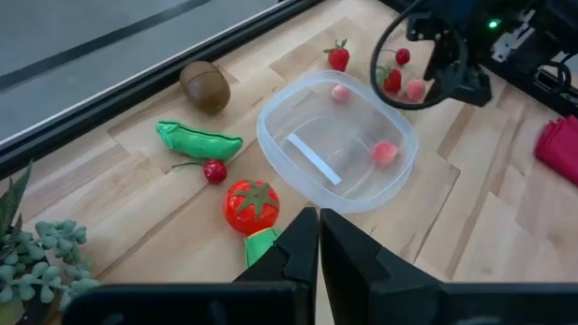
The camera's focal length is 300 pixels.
Between point (256,232) and point (429,306), the lens is nearest to point (429,306).
For point (440,88) versus point (51,280), the deeper object is point (440,88).
In the real scene, point (51,280) and point (440,88) are separated by 40.5 cm, point to point.
Looking at point (160,253) and point (404,192), what sits nearer the lens is point (160,253).
The distance from the camera to point (194,111) is 37.2 cm.
